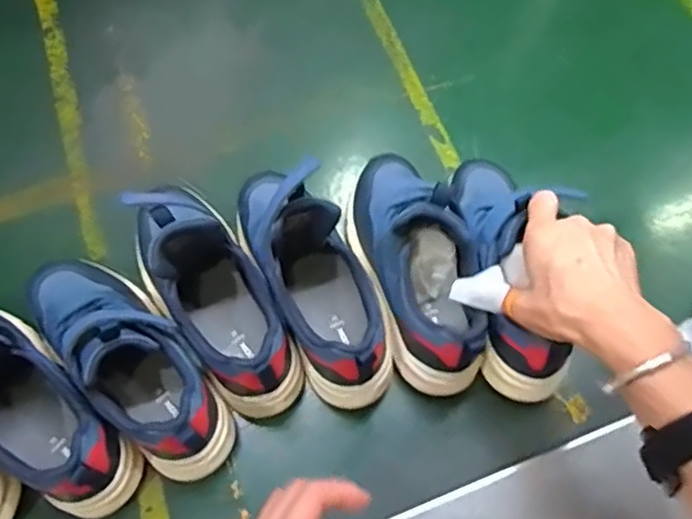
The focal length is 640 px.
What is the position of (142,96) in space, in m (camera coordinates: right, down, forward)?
(-0.212, -0.169, 0.663)

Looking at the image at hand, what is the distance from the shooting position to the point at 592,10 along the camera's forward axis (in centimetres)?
74.3

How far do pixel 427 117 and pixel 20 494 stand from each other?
0.499 metres

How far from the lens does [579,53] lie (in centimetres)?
72.8

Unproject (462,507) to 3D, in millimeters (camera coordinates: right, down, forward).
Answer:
(88, 186, 478)

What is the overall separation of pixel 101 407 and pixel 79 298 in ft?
0.372

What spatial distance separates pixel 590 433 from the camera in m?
0.503

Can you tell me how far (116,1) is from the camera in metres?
0.728

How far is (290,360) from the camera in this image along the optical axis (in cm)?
49.7

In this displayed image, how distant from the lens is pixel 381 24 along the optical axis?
706mm

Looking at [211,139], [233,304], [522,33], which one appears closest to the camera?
[233,304]

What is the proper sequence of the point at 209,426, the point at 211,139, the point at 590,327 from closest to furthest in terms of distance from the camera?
the point at 590,327
the point at 209,426
the point at 211,139

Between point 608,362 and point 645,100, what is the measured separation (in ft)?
1.430

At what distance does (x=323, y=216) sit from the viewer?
1.613 ft

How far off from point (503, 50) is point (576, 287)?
0.419m

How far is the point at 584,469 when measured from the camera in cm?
48.9

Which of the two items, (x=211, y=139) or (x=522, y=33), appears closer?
(x=211, y=139)

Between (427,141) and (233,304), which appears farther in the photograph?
(427,141)

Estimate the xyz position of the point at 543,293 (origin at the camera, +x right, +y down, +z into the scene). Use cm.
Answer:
(13.1, 2.2, 42.0)

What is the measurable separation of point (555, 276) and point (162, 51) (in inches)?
19.48

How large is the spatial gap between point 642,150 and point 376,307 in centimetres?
38.3

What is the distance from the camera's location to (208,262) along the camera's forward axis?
22.28 inches

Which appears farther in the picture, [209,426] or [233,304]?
[233,304]
